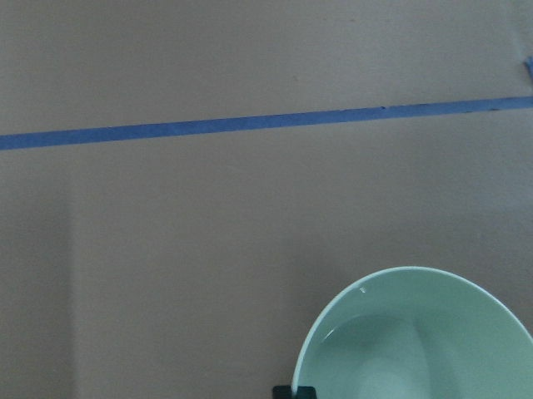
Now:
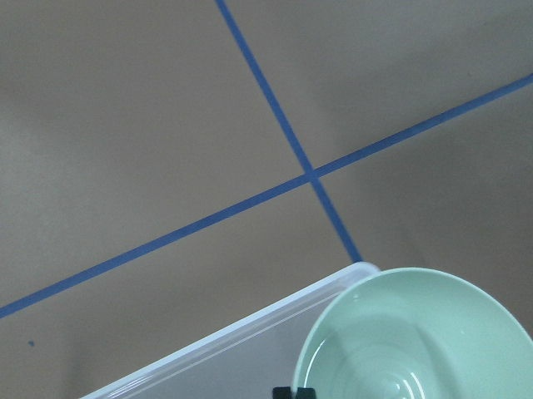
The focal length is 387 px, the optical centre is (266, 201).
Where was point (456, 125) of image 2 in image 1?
[209, 150]
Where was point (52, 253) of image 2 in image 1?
out of view
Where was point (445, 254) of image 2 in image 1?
[110, 341]
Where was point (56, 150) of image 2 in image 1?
out of view
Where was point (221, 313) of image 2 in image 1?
out of view
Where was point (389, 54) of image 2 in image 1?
[155, 26]
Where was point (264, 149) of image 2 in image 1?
out of view
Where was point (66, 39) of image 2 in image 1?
out of view
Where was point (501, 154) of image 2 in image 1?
[256, 207]
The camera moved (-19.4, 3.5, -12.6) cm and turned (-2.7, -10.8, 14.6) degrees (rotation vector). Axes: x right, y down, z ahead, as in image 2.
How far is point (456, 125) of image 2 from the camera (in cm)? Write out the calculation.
Match in image 1: (209, 150)
Lens distortion: small
With the camera's turn undone = (209, 150) rotated by (2.7, 10.8, -14.6) degrees = (268, 139)
Parallax in x = 268 - 456 = -188 px
Pixels from centre = 268 - 266 = 2 px
Depth = (focal length * move right - pixels from centre * move ahead) / parallax = (387 * (-19.4) - 2 * (-12.6)) / (-188) = (-7507.8 - (-25.2)) / (-188) = -7482.6 / (-188) = 39.8 cm
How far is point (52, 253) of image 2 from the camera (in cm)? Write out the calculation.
Match in image 1: out of view, so can't triangulate
Estimated depth ~ 38.5 cm
